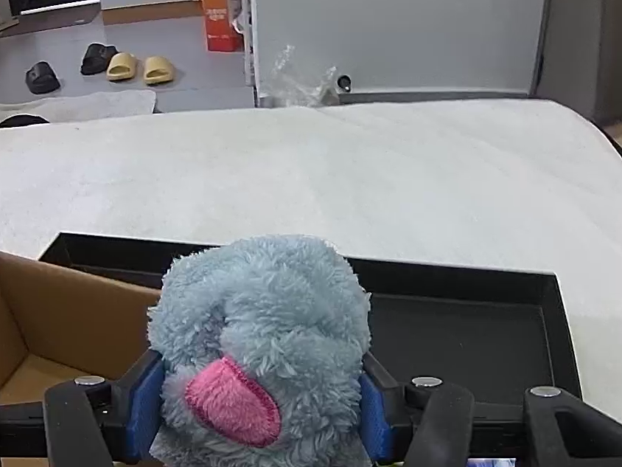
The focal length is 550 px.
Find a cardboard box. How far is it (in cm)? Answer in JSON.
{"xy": [21, 328], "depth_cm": 33.5}
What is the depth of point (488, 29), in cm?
144.2
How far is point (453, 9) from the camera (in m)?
1.408
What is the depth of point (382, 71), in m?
1.524
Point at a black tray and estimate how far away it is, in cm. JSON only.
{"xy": [491, 331], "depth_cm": 35.4}
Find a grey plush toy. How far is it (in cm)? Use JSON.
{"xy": [258, 328], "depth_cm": 11.2}
